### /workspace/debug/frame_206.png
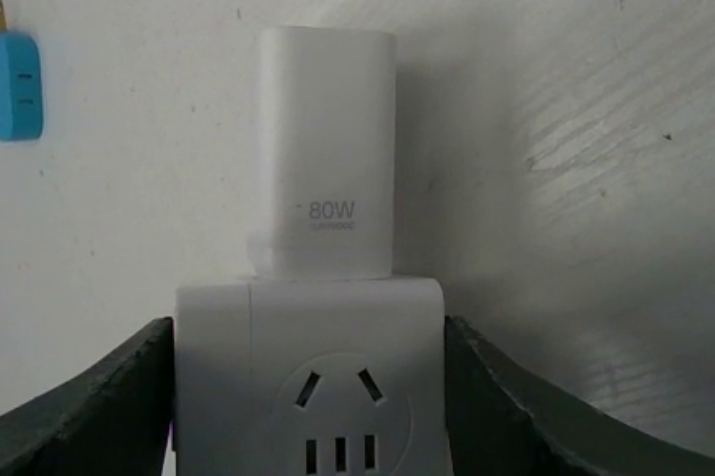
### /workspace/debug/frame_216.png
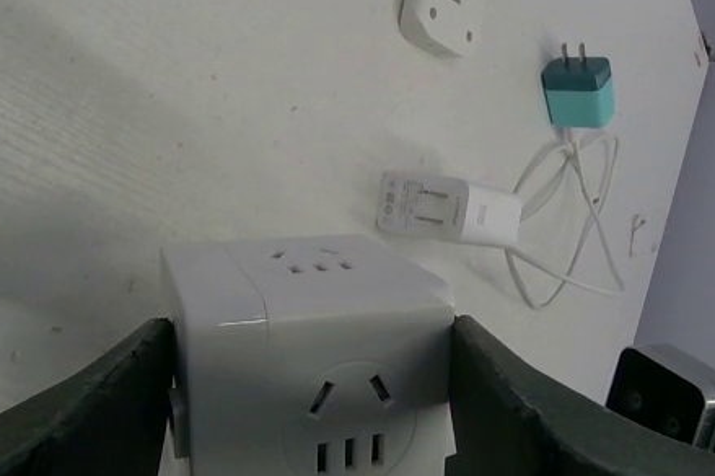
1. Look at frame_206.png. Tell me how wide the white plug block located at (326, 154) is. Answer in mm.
31 millimeters
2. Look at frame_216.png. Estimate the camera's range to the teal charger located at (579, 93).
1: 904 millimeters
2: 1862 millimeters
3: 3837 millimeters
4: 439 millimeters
4
